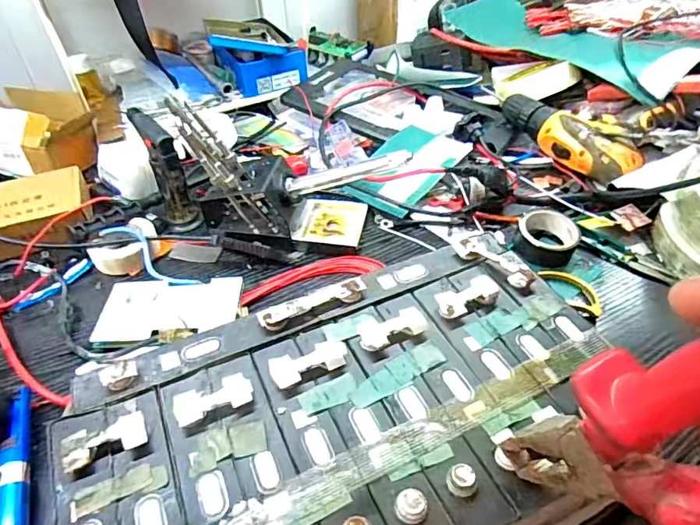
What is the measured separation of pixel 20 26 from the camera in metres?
0.679

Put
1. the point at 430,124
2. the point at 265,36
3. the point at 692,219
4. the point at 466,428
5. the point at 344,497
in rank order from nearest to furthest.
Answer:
the point at 344,497 < the point at 466,428 < the point at 692,219 < the point at 430,124 < the point at 265,36

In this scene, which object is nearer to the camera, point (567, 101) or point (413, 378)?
point (413, 378)

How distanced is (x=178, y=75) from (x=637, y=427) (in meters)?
0.693

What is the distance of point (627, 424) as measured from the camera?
162 mm

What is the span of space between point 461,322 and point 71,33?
0.649 metres

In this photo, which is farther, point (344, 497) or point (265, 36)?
point (265, 36)

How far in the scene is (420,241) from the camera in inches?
20.48

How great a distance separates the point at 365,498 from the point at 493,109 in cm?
57.8

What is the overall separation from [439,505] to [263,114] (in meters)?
0.615

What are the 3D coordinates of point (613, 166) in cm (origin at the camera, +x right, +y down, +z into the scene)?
(29.3, -10.7, 55.3)

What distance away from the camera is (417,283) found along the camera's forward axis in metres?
0.345

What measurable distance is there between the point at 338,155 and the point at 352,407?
0.375m

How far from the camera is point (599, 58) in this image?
2.058 ft

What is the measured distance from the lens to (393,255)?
1.677 ft

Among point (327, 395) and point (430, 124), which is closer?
point (327, 395)

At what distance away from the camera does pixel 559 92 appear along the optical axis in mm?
652

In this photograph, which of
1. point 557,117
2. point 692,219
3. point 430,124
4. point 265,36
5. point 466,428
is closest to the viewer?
point 466,428

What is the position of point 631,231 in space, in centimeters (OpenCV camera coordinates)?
(29.4, -3.2, 52.2)

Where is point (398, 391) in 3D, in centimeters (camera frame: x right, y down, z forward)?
(2.8, 7.3, 28.2)

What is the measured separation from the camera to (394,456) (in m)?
0.254

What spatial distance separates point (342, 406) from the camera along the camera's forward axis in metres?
0.277

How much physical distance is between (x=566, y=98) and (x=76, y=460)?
0.677m
